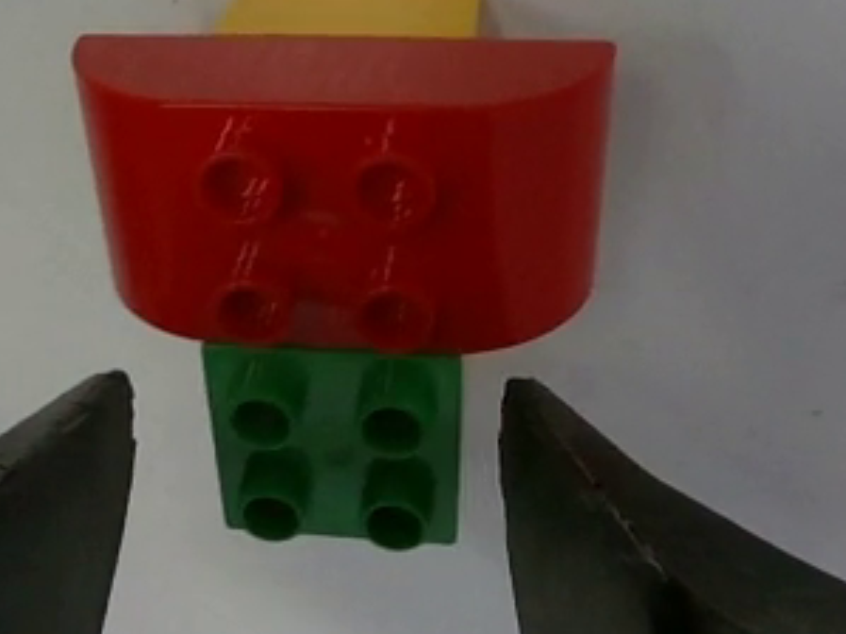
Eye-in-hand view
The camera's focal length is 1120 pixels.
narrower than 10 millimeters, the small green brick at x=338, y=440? No.
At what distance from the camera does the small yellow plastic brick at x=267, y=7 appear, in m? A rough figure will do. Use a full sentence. The distance from the camera to the small yellow plastic brick at x=267, y=7 is 0.14 meters.
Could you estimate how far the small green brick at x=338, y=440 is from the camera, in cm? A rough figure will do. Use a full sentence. The camera sees the small green brick at x=338, y=440 at a depth of 14 centimeters.
